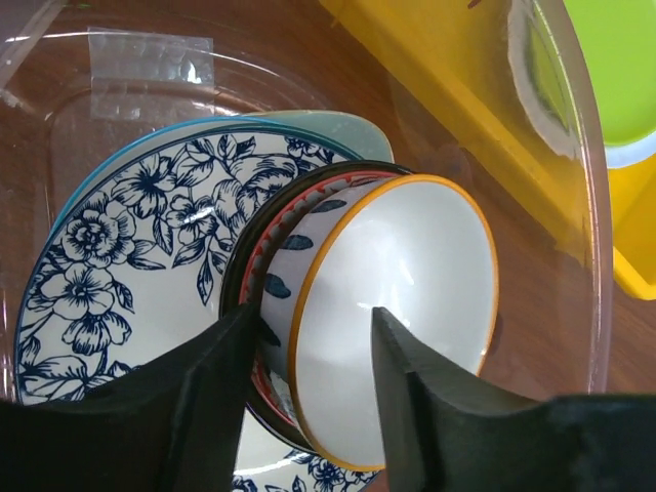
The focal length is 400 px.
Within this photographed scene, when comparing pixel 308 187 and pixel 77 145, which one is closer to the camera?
pixel 308 187

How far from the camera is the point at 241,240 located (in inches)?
5.97

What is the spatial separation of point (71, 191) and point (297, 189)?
0.18 meters

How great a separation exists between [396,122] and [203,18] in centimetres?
14.5

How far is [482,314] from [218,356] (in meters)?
0.12

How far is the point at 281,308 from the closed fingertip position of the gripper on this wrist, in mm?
20

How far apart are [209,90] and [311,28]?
8.2cm

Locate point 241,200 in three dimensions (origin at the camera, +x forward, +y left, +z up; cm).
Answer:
(21.2, 4.9, 2.6)

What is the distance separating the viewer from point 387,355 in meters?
0.11

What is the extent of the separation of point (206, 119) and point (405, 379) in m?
0.17

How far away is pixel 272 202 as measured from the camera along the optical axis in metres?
0.15

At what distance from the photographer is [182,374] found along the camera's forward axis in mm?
83

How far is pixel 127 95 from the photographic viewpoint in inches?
9.86

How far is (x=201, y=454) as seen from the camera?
8.4 centimetres

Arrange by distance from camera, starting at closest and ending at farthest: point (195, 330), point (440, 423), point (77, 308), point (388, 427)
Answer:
1. point (440, 423)
2. point (388, 427)
3. point (77, 308)
4. point (195, 330)

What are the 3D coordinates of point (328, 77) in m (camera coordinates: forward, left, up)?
(0.279, 0.004, 0.120)

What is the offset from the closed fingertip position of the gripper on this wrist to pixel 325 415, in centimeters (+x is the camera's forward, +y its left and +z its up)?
(-0.6, -0.5, -3.5)

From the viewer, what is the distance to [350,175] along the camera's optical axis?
0.16 m

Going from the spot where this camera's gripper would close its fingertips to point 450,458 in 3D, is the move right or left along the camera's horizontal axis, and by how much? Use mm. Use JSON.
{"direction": "right", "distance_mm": 25}

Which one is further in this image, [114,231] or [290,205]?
[114,231]

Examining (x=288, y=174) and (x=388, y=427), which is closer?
(x=388, y=427)

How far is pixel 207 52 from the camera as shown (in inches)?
10.18

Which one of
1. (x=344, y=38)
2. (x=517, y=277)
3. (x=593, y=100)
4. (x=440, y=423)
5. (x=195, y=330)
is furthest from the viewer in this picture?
(x=517, y=277)

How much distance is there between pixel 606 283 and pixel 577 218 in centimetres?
2.8

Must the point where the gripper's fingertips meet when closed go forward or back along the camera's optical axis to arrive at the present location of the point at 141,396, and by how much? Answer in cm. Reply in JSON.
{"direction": "back", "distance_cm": 7.8}

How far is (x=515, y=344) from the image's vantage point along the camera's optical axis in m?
0.34

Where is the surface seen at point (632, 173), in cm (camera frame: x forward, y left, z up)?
(35.0, -26.5, 6.7)
